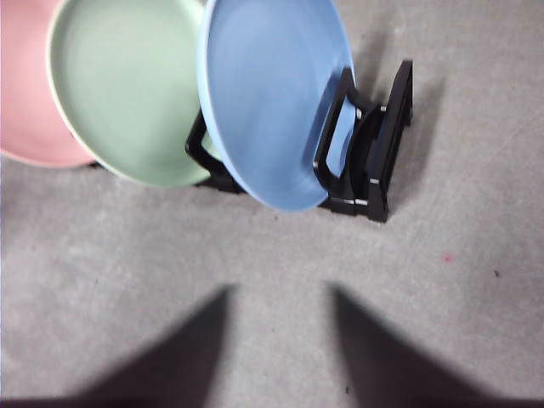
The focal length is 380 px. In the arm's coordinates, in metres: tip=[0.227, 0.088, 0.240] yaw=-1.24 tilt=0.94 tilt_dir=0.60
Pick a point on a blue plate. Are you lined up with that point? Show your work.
Blue plate: pixel (272, 94)
Spot straight below the gripper: (371, 371)
Gap right in the image ≈ -0.043 m
Gap up in the image ≈ 0.199 m
Image right, in the arm's axes = (cos(yaw), sin(yaw)) = (cos(-1.24), sin(-1.24)) = (0.325, -0.946)
Image up, in the arm's axes = (-sin(yaw), cos(yaw)) = (0.946, 0.325)
Move = gap right * image right + gap up * image up = -0.043 * (0.325, -0.946) + 0.199 * (0.946, 0.325) = (0.174, 0.105) m
Target = tip + move = (0.227, 0.088) + (0.174, 0.105) = (0.401, 0.193) m
Length of the move = sqrt(0.174^2 + 0.105^2) = 0.203 m
Lined up (within 0.02 m)? 0.203 >= 0.02, so no
